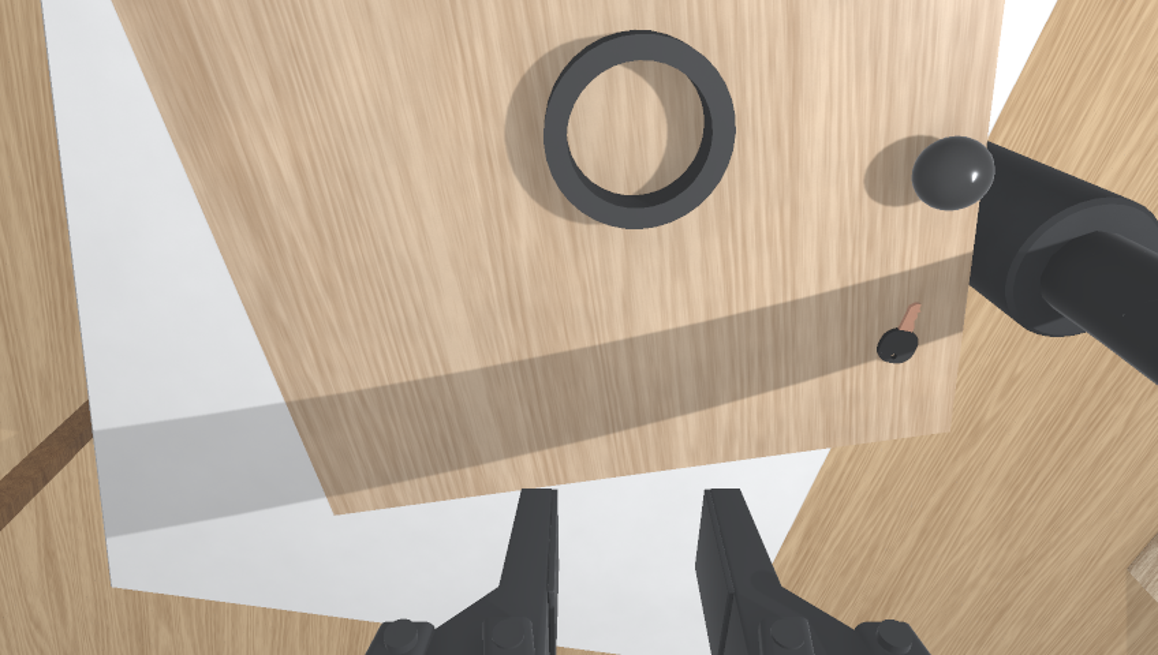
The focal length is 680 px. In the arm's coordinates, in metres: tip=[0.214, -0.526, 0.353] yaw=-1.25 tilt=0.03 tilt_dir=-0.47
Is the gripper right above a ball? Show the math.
Ball: pixel (953, 173)
Going straight down, the gripper lands at: (583, 156)
Gap right in the picture ~ 0.192 m
Gap up in the picture ~ 0.000 m
Picture right, in the arm's axes = (cos(yaw), sin(yaw)) = (cos(-1.25), sin(-1.25)) = (0.315, -0.949)
Picture up, in the arm's axes = (-sin(yaw), cos(yaw)) = (0.949, 0.315)
Move = gap right * picture right + gap up * picture up = 0.192 * (0.315, -0.949) + 0.000 * (0.949, 0.315) = (0.060, -0.182) m
Goal = tip + move = (0.214, -0.526) + (0.060, -0.182) = (0.274, -0.708) m
Distance to move = sqrt(0.060**2 + (-0.182)**2) = 0.192 m
Lined up (within 0.02 m)? 0.192 >= 0.02, so no
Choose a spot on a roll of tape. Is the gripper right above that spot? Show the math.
Roll of tape: pixel (698, 169)
Going straight down, the gripper lands at: (583, 156)
Gap right in the picture ~ 0.062 m
Gap up in the picture ~ -0.003 m
Picture right, in the arm's axes = (cos(yaw), sin(yaw)) = (cos(-1.25), sin(-1.25)) = (0.315, -0.949)
Picture up, in the arm's axes = (-sin(yaw), cos(yaw)) = (0.949, 0.315)
Move = gap right * picture right + gap up * picture up = 0.062 * (0.315, -0.949) + (-0.003) * (0.949, 0.315) = (0.017, -0.060) m
Goal = tip + move = (0.214, -0.526) + (0.017, -0.060) = (0.231, -0.586) m
Distance to move = sqrt(0.017**2 + (-0.060)**2) = 0.062 m
Lined up (within 0.02 m)? 0.062 >= 0.02, so no
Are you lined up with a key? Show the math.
Key: pixel (900, 339)
Going straight down, the gripper lands at: (583, 156)
Gap right in the picture ~ 0.206 m
Gap up in the picture ~ -0.117 m
Picture right, in the arm's axes = (cos(yaw), sin(yaw)) = (cos(-1.25), sin(-1.25)) = (0.315, -0.949)
Picture up, in the arm's axes = (-sin(yaw), cos(yaw)) = (0.949, 0.315)
Move = gap right * picture right + gap up * picture up = 0.206 * (0.315, -0.949) + (-0.117) * (0.949, 0.315) = (-0.046, -0.232) m
Goal = tip + move = (0.214, -0.526) + (-0.046, -0.232) = (0.168, -0.758) m
Distance to move = sqrt((-0.046)**2 + (-0.232)**2) = 0.237 m
Lined up (within 0.02 m)? 0.237 >= 0.02, so no
